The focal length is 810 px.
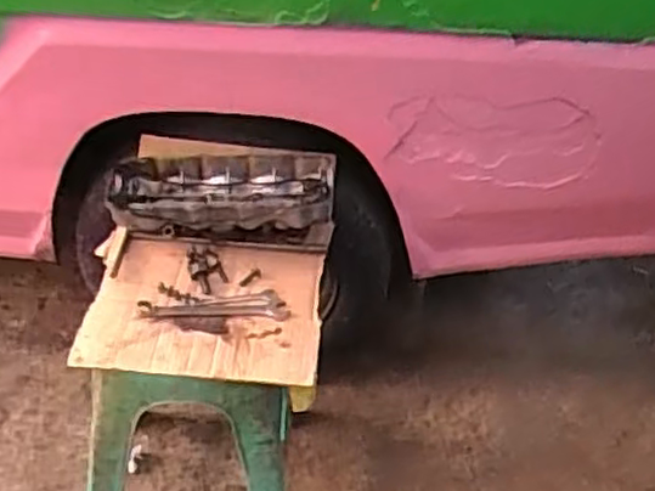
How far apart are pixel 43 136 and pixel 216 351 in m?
0.436

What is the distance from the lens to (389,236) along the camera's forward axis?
1.355 metres

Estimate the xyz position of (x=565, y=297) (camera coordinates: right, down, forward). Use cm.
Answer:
(53.4, 11.6, 178.5)

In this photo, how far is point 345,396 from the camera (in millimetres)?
1541

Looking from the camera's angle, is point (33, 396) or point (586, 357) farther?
point (586, 357)

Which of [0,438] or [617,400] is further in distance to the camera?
[617,400]

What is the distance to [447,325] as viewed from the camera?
1720 millimetres

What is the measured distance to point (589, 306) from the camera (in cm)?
177.8

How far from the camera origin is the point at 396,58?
3.597 feet

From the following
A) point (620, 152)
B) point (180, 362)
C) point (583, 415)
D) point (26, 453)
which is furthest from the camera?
point (583, 415)

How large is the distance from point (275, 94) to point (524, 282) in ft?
2.889

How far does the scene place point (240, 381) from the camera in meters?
1.020

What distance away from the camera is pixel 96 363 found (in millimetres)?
1021

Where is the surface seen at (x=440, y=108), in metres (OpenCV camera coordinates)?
(0.160, -0.194, 1.137)

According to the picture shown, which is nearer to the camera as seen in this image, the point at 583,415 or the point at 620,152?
the point at 620,152

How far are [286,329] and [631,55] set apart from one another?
58.9 cm

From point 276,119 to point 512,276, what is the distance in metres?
0.824

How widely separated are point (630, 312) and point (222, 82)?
1104mm

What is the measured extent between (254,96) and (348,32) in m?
0.166

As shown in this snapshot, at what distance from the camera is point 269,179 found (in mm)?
1221

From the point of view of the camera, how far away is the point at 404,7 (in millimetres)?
1048

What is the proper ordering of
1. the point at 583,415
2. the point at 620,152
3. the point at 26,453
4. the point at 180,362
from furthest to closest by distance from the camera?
the point at 583,415, the point at 26,453, the point at 620,152, the point at 180,362

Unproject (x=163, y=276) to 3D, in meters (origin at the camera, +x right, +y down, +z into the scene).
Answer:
(-0.227, 0.043, 1.129)
